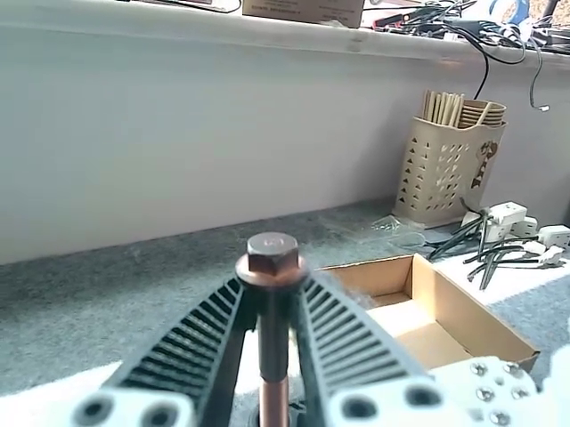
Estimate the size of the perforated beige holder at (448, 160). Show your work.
Real span ≈ 15.0 cm
Edge pixels: (431, 226), (457, 129)
Span in the image = √((457 - 431)² + (226 - 129)²) = 100 px
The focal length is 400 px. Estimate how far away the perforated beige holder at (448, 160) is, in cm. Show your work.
Depth = focal length × real span / span in the image = 400 × 15.0 / 100 = 60.0 cm
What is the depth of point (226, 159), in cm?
52.7
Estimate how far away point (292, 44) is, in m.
0.491
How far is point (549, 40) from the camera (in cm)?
73.5
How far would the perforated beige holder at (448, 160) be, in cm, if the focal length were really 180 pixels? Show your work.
Depth = focal length × real span / span in the image = 180 × 15.0 / 100 = 27.0 cm
